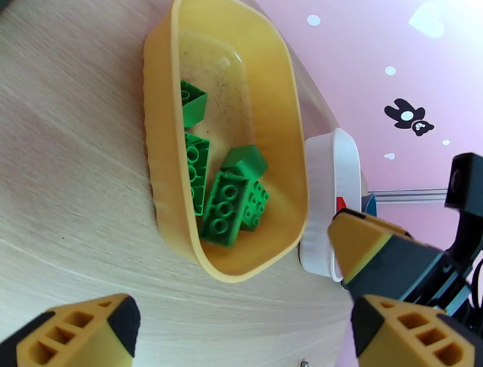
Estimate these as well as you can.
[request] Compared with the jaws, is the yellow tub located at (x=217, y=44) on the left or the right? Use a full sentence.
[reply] With the gripper as reference, the yellow tub located at (x=217, y=44) sits to the left.
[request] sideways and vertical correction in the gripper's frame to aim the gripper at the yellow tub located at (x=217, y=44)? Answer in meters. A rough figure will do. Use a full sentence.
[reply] The alignment correction needed for the yellow tub located at (x=217, y=44) in the gripper's own frame is 0.03 m to the left and 0.11 m up.
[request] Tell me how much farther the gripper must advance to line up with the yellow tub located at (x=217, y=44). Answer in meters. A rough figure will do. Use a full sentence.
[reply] Measured along the approach axis, the fingertips are short of the yellow tub located at (x=217, y=44) by 0.24 m.
